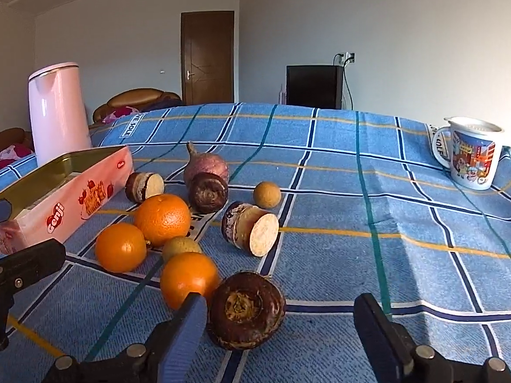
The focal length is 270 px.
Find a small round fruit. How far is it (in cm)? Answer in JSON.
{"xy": [121, 248], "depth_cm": 16.0}
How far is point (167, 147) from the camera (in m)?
0.435
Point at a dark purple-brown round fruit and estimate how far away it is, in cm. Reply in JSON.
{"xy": [247, 309], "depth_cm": 12.4}
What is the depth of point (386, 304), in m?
0.147
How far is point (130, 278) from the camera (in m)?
0.165
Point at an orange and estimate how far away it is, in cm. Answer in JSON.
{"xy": [189, 272], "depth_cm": 13.7}
